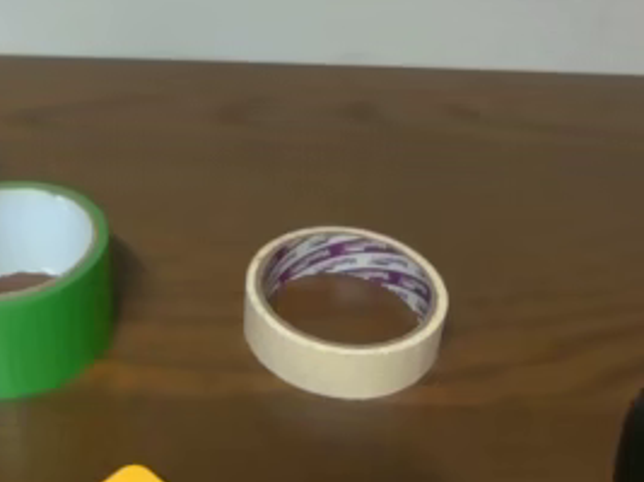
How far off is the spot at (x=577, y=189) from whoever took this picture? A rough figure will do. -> 49 centimeters
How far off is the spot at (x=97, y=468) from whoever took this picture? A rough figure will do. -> 29 centimeters
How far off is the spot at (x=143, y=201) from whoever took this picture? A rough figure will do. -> 44 centimeters
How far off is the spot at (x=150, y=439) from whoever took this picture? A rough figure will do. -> 31 centimeters
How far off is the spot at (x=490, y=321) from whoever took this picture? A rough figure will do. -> 38 centimeters
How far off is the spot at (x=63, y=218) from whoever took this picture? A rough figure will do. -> 35 centimeters
